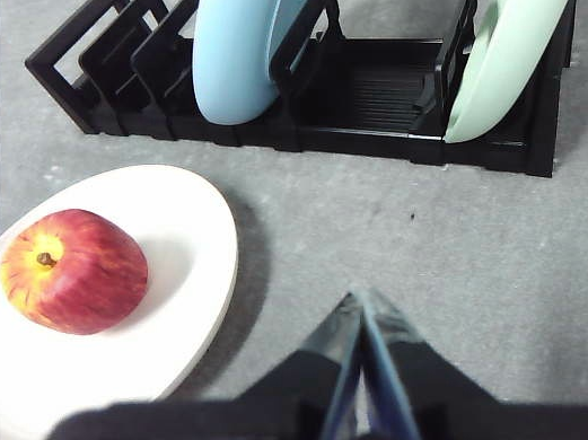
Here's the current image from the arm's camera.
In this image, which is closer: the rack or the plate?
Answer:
The plate.
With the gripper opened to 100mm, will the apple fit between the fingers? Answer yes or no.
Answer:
Yes.
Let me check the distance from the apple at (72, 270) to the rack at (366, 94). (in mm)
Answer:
239mm.
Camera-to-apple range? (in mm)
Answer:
270mm.
